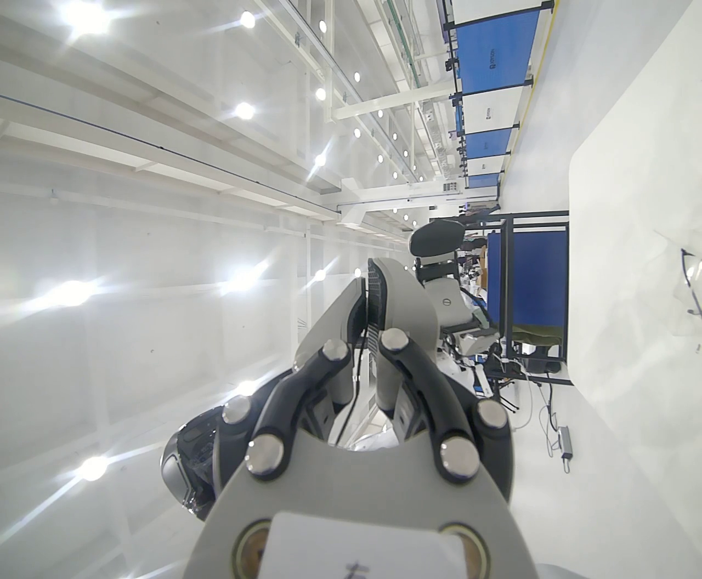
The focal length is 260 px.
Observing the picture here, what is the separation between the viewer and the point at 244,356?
3.719 metres

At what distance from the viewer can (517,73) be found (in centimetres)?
334.3

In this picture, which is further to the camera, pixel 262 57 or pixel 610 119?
pixel 262 57

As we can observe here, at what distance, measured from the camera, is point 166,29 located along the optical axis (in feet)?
8.192

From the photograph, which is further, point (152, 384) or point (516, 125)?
point (516, 125)

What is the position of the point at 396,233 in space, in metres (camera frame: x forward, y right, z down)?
(7.065, 1.035, -1.082)

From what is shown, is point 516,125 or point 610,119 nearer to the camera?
point 610,119

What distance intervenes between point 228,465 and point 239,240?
3990 mm

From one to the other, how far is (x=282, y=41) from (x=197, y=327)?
4.294 metres

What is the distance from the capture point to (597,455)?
164.6cm

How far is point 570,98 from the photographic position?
2306mm

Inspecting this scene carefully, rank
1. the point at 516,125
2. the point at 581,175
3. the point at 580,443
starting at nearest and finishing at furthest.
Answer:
the point at 581,175 < the point at 580,443 < the point at 516,125

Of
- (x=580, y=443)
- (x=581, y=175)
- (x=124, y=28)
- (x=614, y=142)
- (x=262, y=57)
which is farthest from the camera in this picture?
(x=262, y=57)

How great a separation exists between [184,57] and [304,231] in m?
2.781

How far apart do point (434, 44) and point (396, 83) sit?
1.035 meters

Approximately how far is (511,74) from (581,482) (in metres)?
4.549

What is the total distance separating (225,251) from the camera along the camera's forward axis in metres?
3.478

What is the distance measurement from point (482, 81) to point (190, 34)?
3781mm

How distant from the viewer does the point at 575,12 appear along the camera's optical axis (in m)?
2.007

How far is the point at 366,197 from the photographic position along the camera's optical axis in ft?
18.137

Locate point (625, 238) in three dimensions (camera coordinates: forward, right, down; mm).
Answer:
(432, 460, -61)

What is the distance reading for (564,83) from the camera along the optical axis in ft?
7.976

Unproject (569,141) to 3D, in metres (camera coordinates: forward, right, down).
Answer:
(2.306, 1.915, -1.204)
